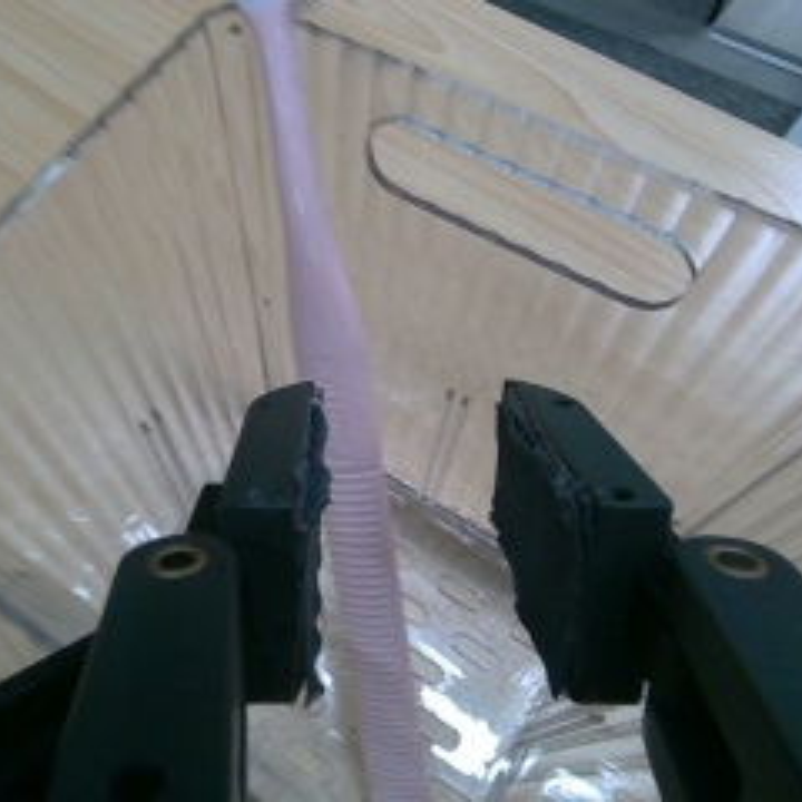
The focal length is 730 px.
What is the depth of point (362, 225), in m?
0.247
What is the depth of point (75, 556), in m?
0.186
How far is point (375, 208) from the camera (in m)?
0.251
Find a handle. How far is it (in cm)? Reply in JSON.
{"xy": [546, 222], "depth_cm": 24.8}
